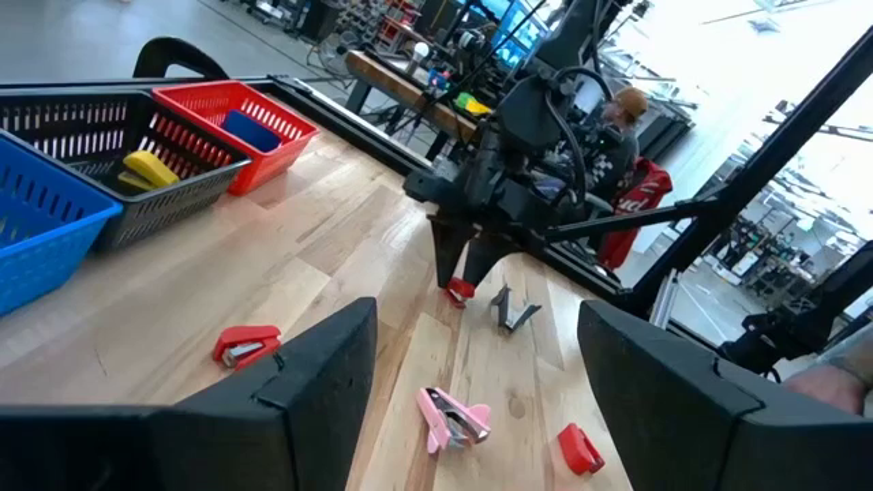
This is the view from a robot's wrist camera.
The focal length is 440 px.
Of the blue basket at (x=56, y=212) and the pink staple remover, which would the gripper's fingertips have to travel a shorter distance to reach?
The pink staple remover
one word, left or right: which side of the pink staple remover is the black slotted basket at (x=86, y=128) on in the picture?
Left
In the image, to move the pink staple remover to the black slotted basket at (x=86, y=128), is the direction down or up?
Up
